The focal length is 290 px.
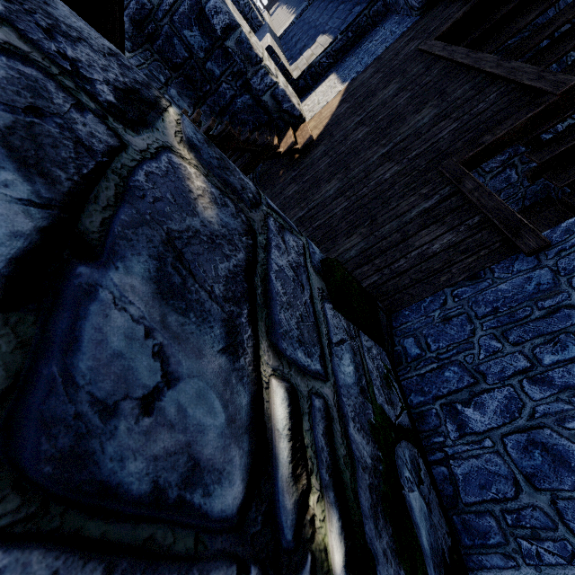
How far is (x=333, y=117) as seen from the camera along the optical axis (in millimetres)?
5930

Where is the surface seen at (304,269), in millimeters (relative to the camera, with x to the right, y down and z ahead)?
(103, -109, 1787)

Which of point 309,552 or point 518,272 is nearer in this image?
point 309,552

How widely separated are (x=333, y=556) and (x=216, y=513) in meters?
0.45

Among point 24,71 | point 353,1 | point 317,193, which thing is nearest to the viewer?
point 24,71

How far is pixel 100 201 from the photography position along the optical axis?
814 mm

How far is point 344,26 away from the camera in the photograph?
24.4ft

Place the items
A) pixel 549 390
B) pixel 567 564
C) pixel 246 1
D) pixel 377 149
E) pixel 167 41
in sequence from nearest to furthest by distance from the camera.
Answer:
pixel 567 564
pixel 549 390
pixel 377 149
pixel 167 41
pixel 246 1

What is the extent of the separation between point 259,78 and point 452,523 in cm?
742

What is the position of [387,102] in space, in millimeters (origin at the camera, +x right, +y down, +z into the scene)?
(1650, -3040, 4734)

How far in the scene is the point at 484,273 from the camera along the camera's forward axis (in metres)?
2.27

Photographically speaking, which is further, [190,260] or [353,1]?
[353,1]

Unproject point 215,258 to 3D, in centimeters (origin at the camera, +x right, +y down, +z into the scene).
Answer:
(-28, -11, 111)

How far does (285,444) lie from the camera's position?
0.91m

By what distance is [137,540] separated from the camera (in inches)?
19.9

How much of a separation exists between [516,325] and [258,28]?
1840 cm

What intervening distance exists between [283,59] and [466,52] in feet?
20.5

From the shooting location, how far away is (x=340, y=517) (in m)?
0.94

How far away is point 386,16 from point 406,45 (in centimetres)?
263

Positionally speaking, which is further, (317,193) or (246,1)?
(246,1)

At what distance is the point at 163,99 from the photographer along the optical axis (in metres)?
1.46

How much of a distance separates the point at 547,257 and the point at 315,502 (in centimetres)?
227

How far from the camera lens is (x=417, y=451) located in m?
1.75
